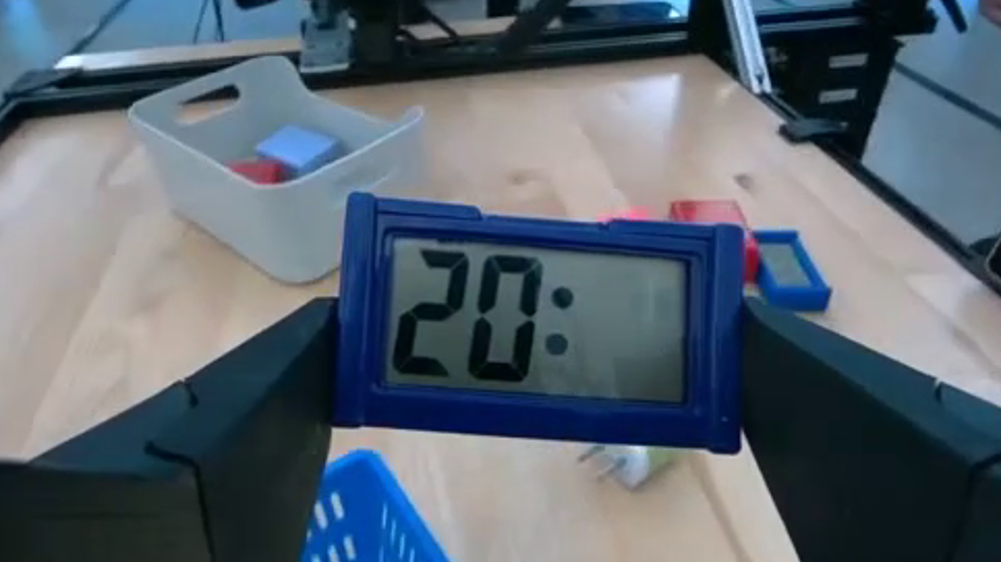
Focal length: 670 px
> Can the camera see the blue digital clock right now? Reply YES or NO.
YES
